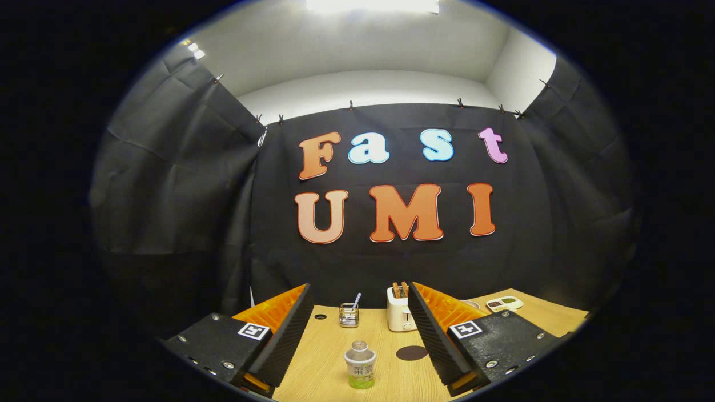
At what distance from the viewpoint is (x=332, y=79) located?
151.7 cm

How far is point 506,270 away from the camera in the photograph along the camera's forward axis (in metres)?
0.659

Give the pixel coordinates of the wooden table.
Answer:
(328, 361)

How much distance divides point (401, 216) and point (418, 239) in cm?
14.5

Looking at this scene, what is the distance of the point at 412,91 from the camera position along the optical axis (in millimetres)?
1290

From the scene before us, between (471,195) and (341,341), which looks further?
(471,195)

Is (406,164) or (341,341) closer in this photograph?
(341,341)

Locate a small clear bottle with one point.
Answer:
(360,365)

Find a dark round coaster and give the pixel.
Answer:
(412, 353)

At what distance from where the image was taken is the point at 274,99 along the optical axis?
1.561 m

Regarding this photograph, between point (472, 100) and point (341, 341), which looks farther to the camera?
point (472, 100)

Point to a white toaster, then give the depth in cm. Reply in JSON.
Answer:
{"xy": [398, 310], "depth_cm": 48.8}

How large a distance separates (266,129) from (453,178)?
1291 mm

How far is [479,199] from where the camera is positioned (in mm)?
786

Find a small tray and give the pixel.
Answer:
(504,304)

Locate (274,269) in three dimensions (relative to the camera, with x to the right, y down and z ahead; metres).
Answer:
(-0.447, 0.419, 0.874)

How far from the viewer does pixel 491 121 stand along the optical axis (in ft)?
2.946

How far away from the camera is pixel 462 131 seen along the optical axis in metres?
0.909

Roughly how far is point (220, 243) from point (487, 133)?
1657mm

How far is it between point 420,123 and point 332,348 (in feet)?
4.159

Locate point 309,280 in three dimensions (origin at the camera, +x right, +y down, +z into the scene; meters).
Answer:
(-0.242, 0.448, 0.831)

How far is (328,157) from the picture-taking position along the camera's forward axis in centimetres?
99.3
